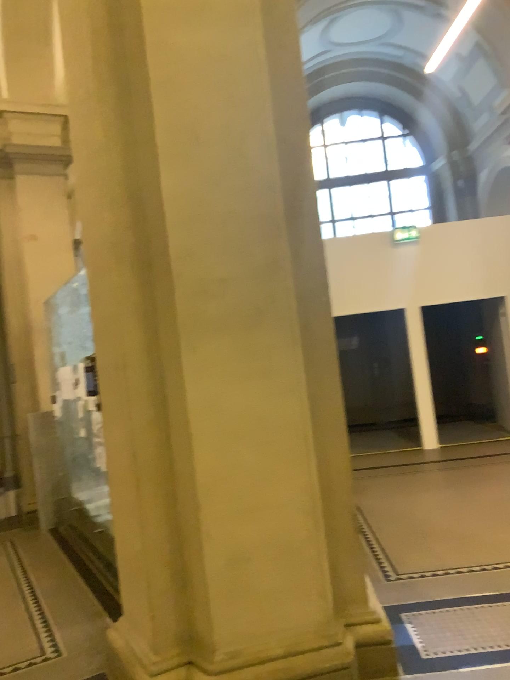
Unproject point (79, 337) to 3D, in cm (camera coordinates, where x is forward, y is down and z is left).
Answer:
(427, 4, 131)

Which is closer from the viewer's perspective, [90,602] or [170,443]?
[170,443]

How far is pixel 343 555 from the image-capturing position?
2.78 metres

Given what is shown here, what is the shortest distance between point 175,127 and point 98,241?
0.65m

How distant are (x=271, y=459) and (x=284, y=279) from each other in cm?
85

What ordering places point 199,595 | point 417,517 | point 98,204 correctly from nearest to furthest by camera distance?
point 199,595, point 98,204, point 417,517

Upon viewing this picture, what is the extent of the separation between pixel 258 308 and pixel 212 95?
40.1 inches

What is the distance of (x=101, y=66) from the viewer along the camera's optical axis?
270cm

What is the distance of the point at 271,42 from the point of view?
2.86 meters

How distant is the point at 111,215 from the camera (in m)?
2.65

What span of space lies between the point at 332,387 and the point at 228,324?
68 centimetres

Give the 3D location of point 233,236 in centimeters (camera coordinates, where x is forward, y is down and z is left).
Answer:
(263, -45, 9)

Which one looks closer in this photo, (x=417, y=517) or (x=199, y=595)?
(x=199, y=595)

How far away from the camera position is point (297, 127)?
293 cm

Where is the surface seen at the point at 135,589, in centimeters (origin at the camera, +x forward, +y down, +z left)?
(260, 118, 54)

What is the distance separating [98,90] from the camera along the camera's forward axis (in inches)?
107

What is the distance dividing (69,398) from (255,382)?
2.59 m

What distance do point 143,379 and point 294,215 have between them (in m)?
1.10

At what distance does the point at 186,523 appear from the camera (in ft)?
8.40

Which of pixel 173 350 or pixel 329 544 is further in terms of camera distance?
pixel 329 544

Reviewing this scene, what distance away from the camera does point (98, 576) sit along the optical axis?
13.8 ft

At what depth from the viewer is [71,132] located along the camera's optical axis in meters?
3.05

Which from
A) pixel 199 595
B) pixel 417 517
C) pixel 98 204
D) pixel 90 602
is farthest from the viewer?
pixel 417 517
